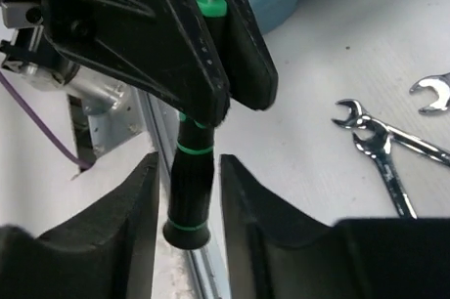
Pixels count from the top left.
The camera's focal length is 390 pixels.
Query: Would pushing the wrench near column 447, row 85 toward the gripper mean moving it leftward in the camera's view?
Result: Yes
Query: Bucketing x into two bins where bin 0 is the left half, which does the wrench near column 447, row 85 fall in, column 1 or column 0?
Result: Column 1
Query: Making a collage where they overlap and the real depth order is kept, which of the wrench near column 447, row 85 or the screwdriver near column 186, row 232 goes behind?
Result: The wrench
